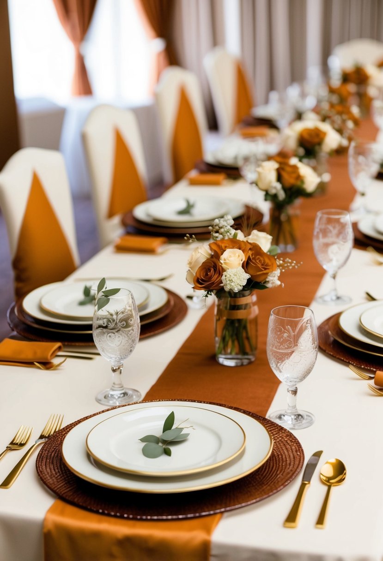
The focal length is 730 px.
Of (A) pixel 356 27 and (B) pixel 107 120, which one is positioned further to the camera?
(A) pixel 356 27

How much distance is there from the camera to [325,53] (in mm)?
8469

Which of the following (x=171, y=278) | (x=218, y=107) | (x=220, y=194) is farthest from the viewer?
(x=218, y=107)

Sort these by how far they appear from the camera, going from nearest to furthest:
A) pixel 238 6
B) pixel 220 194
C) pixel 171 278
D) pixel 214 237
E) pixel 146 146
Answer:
pixel 214 237 → pixel 171 278 → pixel 220 194 → pixel 146 146 → pixel 238 6

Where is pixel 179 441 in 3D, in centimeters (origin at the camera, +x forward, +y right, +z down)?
(109, -2, 24)

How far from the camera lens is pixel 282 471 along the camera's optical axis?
1050 millimetres

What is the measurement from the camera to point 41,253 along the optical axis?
2398mm

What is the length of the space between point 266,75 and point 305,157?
6321 millimetres

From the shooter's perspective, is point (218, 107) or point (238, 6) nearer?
point (218, 107)

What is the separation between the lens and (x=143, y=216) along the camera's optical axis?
2363 mm

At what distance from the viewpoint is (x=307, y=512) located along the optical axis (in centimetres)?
98

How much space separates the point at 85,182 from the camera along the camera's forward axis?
20.2 feet

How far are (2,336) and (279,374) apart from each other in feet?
8.53

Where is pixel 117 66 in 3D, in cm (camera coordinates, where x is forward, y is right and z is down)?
(767, -77, -225)

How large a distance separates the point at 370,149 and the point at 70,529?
5.92ft

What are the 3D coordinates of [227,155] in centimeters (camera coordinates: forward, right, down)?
(315, 15, -54)

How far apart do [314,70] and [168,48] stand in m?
3.46

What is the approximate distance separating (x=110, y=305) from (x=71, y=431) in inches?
8.7

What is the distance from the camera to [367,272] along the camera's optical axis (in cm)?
194

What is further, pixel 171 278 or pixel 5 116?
pixel 5 116

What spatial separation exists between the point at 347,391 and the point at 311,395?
7cm

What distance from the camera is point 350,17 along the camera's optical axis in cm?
821

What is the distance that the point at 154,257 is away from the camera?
2.13 metres
